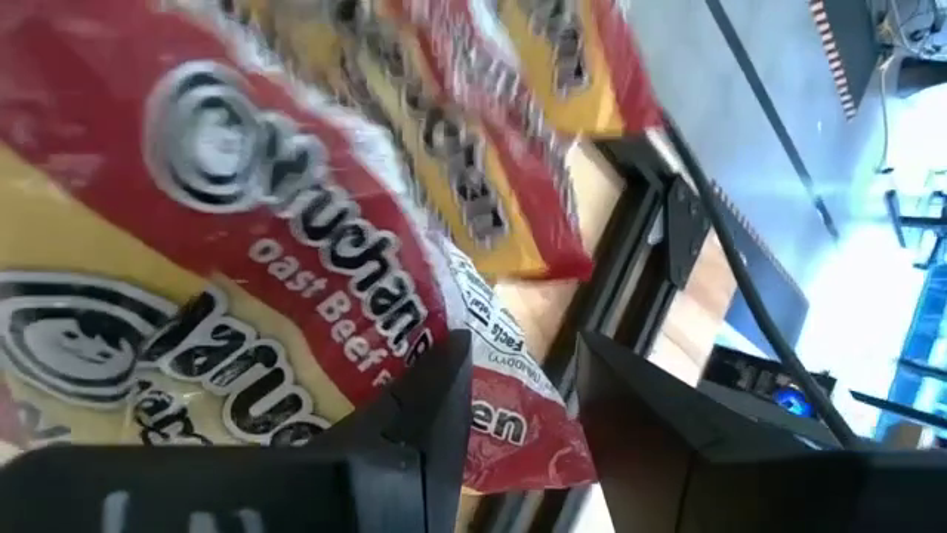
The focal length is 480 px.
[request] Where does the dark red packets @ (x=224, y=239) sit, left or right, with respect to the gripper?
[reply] Left.
